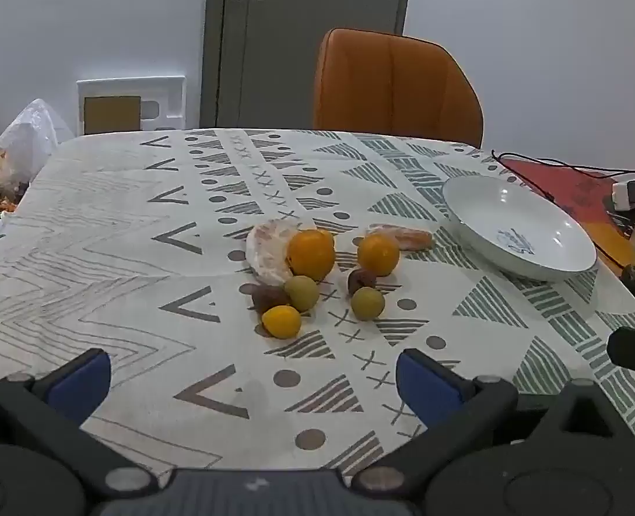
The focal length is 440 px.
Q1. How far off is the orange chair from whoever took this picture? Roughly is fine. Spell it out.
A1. Ninety-seven centimetres.

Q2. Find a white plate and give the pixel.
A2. (546, 216)

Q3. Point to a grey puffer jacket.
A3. Not in the image.

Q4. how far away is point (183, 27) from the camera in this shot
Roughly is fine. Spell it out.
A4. One hundred fifty-one centimetres.

